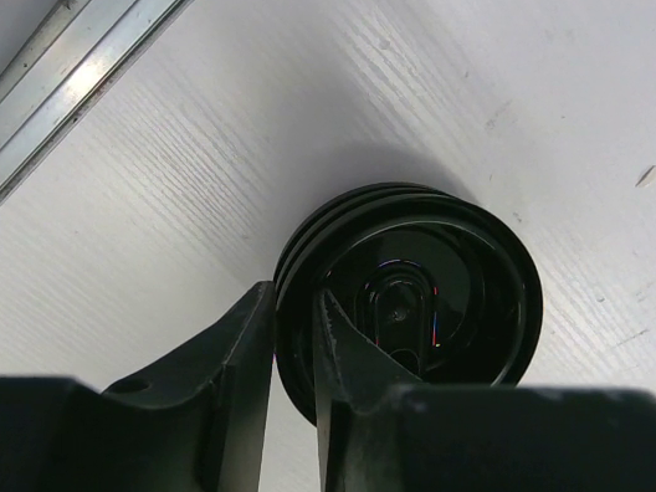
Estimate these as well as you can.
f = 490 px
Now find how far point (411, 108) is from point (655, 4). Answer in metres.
Roughly 0.086 m.
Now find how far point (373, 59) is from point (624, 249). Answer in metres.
Roughly 0.128 m.
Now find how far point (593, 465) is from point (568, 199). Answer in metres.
Roughly 0.180 m.
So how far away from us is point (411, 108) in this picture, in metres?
It's about 0.174 m away.
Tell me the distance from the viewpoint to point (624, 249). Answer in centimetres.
Somewhere near 20.1 cm.
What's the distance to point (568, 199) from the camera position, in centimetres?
Somewhere near 19.1 cm.
